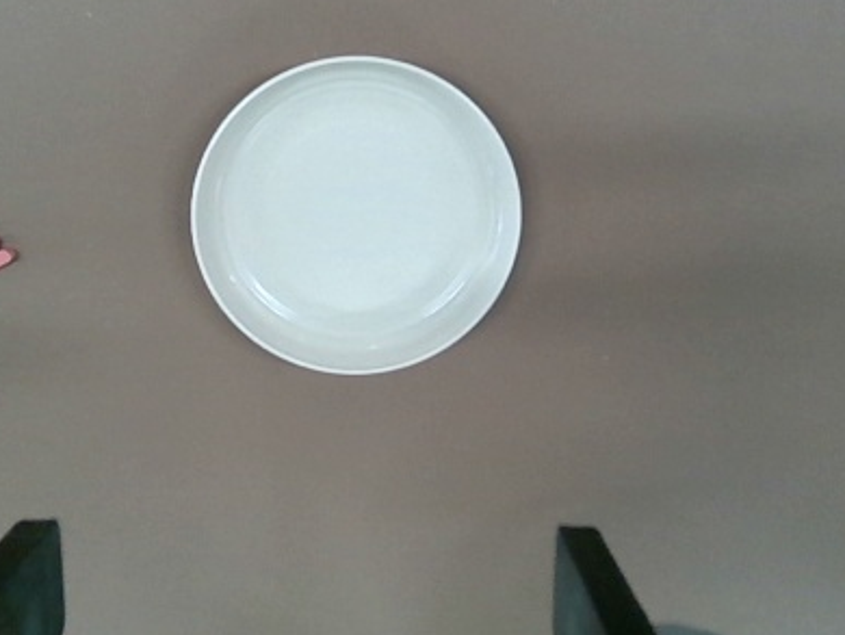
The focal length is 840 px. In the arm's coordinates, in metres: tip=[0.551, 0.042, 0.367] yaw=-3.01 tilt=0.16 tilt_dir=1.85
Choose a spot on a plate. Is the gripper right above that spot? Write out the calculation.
Plate: pixel (354, 191)
Where the gripper would land: (334, 178)
Error right in the image ≈ 0.013 m
Error up in the image ≈ -0.009 m
Image right, in the arm's axes = (cos(yaw), sin(yaw)) = (cos(-3.01), sin(-3.01)) = (-0.991, -0.131)
Image up, in the arm's axes = (-sin(yaw), cos(yaw)) = (0.131, -0.991)
Move = error right × image right + error up × image up = 0.013 × (-0.991, -0.131) + (-0.009) × (0.131, -0.991) = (-0.014, 0.007) m
Goal = tip + move = (0.551, 0.042) + (-0.014, 0.007) = (0.537, 0.049) m
Distance to move = √((-0.014)² + 0.007²) = 0.016 m
Lined up (within 0.02 m)? 0.016 < 0.02, so yes
